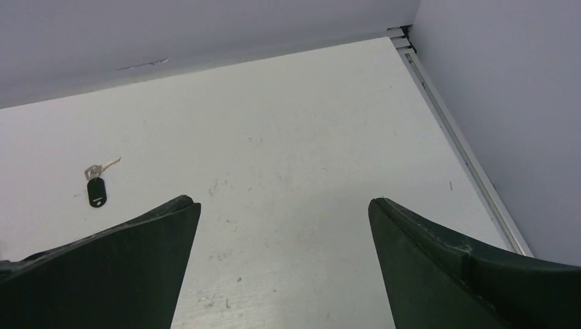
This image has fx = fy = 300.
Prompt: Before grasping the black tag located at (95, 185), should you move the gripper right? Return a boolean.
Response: False

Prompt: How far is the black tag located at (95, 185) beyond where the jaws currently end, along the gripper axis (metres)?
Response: 0.165

